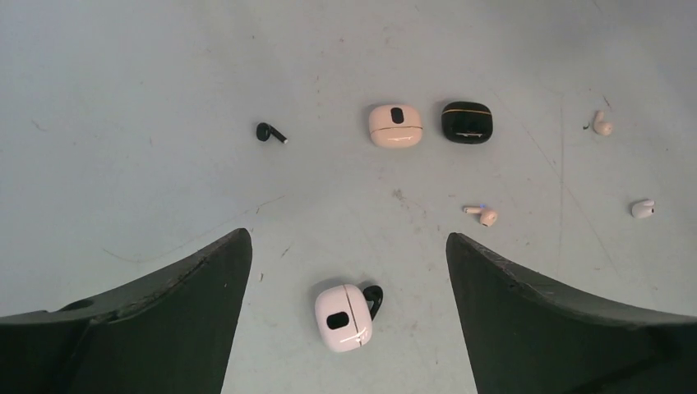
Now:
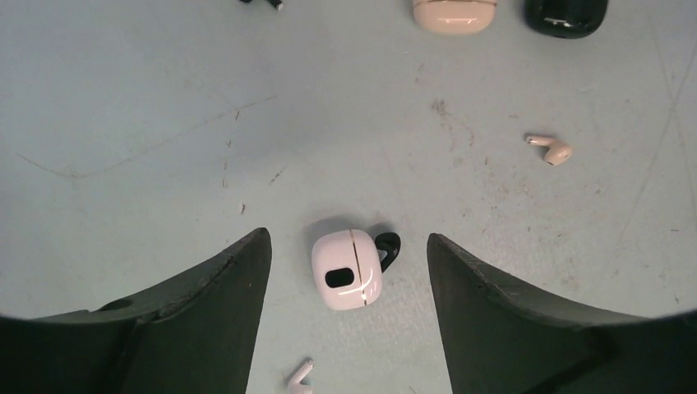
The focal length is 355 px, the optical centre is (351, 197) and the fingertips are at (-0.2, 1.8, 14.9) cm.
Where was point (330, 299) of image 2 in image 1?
[331, 341]
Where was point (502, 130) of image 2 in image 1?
[445, 205]
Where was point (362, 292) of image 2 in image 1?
[357, 337]
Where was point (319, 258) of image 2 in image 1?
[320, 308]
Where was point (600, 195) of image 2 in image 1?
[530, 246]
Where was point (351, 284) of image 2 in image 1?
[347, 325]
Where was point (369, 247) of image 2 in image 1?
[359, 297]
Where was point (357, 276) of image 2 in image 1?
[351, 319]
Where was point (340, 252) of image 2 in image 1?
[337, 300]
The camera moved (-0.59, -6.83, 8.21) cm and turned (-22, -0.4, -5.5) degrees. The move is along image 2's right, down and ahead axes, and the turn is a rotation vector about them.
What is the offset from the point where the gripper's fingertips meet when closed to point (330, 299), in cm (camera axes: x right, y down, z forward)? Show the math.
Match in image 1: (331, 341)
Lens distortion: small
Without the rotation = (331, 341) rotated by (22, 0.4, 5.5) degrees = (328, 195)
Disparity in y = 195 - 299 = -104 px
Pixels from centre = 195 - 197 = -2 px
Depth = (focal length * move down - pixels from centre * move ahead) / disparity = (355 * (-6.83) - (-2) * 8.21) / (-104) = (-2424.65 - (-16.42)) / (-104) = -2408.23 / (-104) = 23.2 cm
Right of the camera = (x - centre x) * depth / focal length = (330 - 351) * 23.2 / 355 = -1.4 cm
Down from the camera = (y - centre y) * depth / focal length = (299 - 197) * 23.2 / 355 = 6.7 cm
From the fingertips = (right, down, depth) - fingertips = (-1.4, 6.7, 23.2) - (-0.2, 1.8, 14.9) = (-1.2, 4.9, 8.3) cm
Between the fingers? no
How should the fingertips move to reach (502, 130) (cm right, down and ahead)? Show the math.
Match in image 1: (445, 205)
Lens distortion: small
Without the rotation = (445, 205) rotated by (22, 0.4, 5.5) degrees = (459, 73)
Disparity in y = 73 - 130 = -57 px
Pixels from centre = 73 - 197 = -124 px
Depth = (focal length * move down - pixels from centre * move ahead) / disparity = (355 * (-6.83) - (-124) * 8.21) / (-57) = (-2424.65 - (-1018.04)) / (-57) = -1406.61 / (-57) = 24.7 cm
Right of the camera = (x - centre x) * depth / focal length = (502 - 351) * 24.7 / 355 = 10.5 cm
Down from the camera = (y - centre y) * depth / focal length = (130 - 197) * 24.7 / 355 = -4.7 cm
From the fingertips = (right, down, depth) - fingertips = (10.5, -4.7, 24.7) - (-0.2, 1.8, 14.9) = (10.7, -6.5, 9.8) cm
Between the fingers? no
